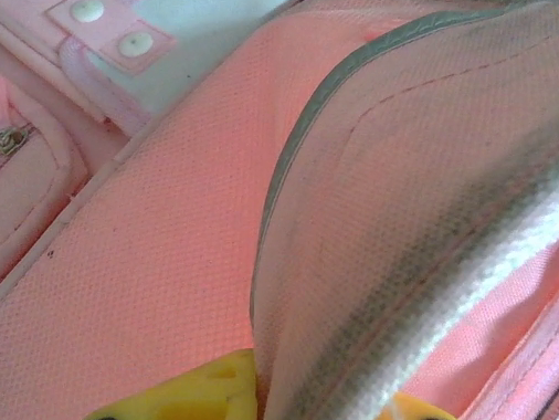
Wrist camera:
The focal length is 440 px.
Q: Quick check: how far is the surface at column 379, row 112 from the surface at column 447, row 164, in inches? Roughly is fine.
A: 1
Q: In terms of distance to the camera, which is greater: the surface at column 149, row 306 or the surface at column 447, row 164?
A: surface at column 149, row 306
Q: Please report how much more distance separates the camera from the surface at column 317, row 130 than from the surface at column 466, row 106. In inches, please. Roughly is fine.
A: 1
